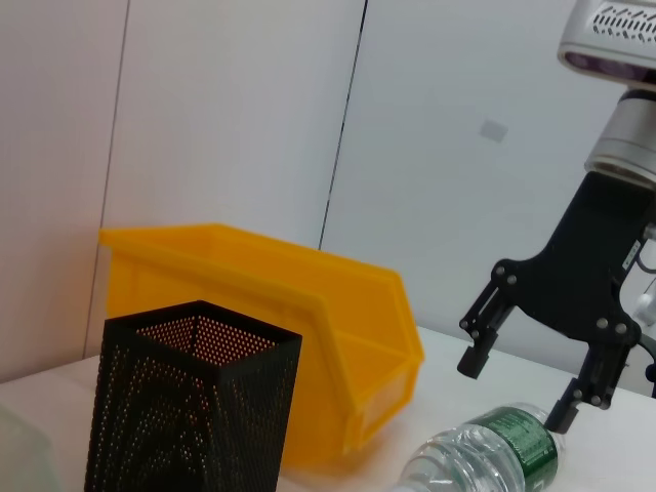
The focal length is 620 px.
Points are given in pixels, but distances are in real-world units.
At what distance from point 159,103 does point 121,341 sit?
30.0cm

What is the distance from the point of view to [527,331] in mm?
767

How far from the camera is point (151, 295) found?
0.435 meters

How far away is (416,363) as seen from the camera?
0.471 meters

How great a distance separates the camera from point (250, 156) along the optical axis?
0.671m

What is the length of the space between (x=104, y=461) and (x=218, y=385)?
0.268 ft

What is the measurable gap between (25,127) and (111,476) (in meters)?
0.253

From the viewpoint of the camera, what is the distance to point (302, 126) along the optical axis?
0.753 m

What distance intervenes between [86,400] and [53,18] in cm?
26.7

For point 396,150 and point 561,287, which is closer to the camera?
point 561,287

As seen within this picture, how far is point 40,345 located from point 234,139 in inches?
10.70

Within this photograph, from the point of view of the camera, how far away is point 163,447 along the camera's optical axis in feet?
0.927

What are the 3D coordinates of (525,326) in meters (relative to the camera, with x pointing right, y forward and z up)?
(0.249, 0.767, -0.095)

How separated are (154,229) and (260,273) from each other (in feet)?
0.320

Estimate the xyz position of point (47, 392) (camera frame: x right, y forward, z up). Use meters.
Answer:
(-0.196, 0.453, -0.103)

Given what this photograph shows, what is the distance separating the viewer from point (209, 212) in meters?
0.632

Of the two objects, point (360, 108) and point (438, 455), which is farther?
point (360, 108)

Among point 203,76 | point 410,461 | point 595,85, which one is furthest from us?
point 595,85

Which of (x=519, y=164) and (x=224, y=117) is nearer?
(x=224, y=117)

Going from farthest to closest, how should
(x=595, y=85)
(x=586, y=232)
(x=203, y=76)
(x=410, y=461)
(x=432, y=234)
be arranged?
1. (x=432, y=234)
2. (x=595, y=85)
3. (x=203, y=76)
4. (x=410, y=461)
5. (x=586, y=232)

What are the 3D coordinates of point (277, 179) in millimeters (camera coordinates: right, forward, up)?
(-51, 730, 81)

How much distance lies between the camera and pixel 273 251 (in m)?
0.527

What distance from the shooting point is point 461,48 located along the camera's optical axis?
30.40 inches
